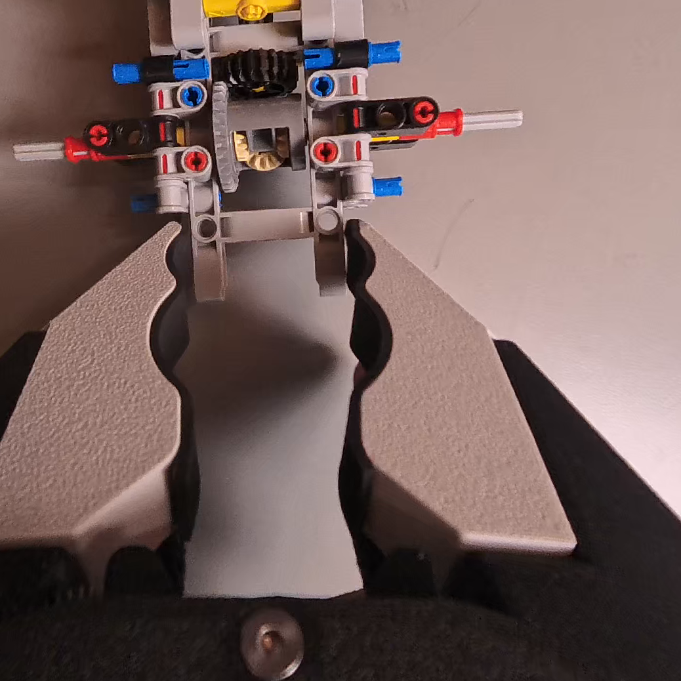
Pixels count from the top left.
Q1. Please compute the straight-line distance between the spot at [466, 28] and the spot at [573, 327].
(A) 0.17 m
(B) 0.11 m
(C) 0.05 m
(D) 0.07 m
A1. (B) 0.11 m

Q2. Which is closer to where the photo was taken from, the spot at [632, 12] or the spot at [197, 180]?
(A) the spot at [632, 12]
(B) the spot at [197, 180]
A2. (B) the spot at [197, 180]

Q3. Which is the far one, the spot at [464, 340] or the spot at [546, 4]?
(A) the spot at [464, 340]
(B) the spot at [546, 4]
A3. (B) the spot at [546, 4]

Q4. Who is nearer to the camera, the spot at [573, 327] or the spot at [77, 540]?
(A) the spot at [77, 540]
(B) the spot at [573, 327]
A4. (A) the spot at [77, 540]

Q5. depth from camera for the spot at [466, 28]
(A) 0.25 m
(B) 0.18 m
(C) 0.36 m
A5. (B) 0.18 m

